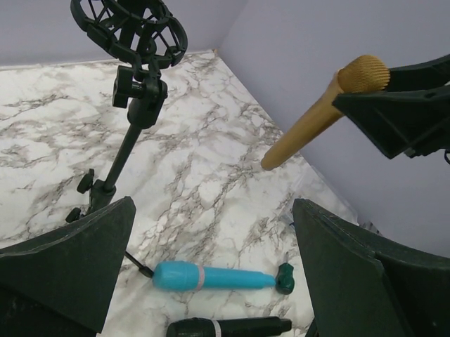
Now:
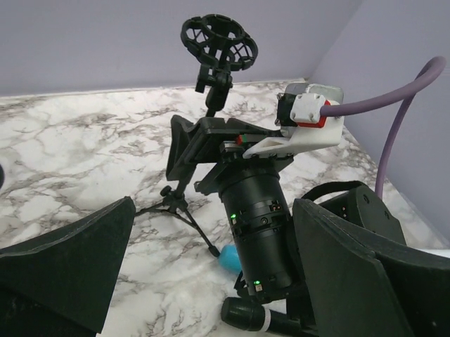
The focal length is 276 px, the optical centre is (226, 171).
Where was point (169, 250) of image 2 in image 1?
hidden
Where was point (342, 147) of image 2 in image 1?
[257, 125]
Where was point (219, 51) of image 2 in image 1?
[136, 38]
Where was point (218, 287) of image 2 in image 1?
[158, 312]
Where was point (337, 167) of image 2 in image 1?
[256, 147]
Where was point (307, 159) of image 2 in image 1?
[228, 142]
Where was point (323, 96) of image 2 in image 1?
moved
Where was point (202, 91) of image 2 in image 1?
[124, 105]
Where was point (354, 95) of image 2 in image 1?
[264, 69]
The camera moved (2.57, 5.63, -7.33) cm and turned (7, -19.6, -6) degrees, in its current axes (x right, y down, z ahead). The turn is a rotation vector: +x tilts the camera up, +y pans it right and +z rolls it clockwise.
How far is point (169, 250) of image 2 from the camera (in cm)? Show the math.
Match in image 1: hidden, so can't triangulate
Estimated depth ≈ 47.1 cm
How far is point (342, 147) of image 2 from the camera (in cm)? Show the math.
Match in image 1: (257, 125)
Lens distortion: small
With the camera's turn undone = (257, 125) rotated by (-7, 19.6, 6) degrees = (363, 165)
Disparity in x = 363 - 342 = 21 px
Pixels from centre = 363 - 226 = 137 px
Depth = (focal length · move right - pixels from centre · move ahead) / disparity = (276 · 2.57 - 137 · (-7.33)) / 21 = (709.32 - (-1004.21)) / 21 = 1713.53 / 21 = 81.6 cm
